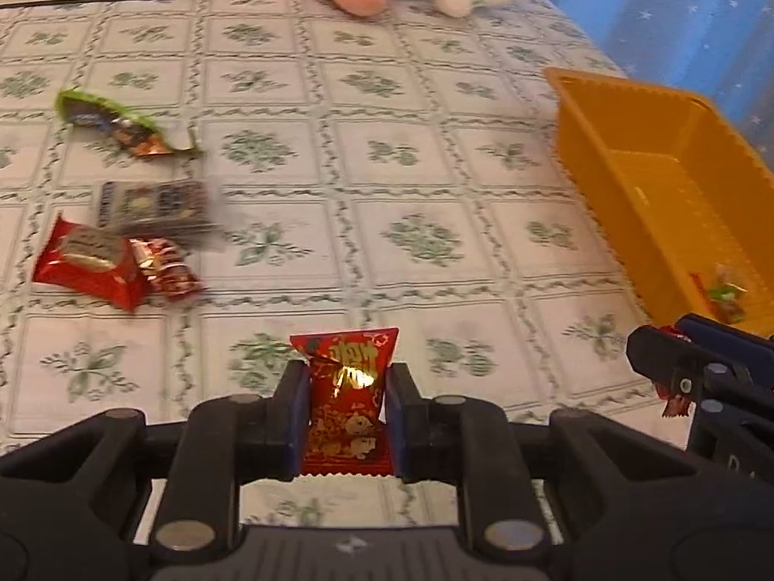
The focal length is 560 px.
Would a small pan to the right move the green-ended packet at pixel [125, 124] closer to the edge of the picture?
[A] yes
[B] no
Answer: [A] yes
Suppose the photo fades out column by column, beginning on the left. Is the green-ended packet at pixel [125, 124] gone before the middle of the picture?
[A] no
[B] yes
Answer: [B] yes
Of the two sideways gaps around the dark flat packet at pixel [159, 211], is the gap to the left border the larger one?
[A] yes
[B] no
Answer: [B] no
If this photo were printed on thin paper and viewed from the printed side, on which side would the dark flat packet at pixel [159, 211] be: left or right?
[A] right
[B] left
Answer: [B] left
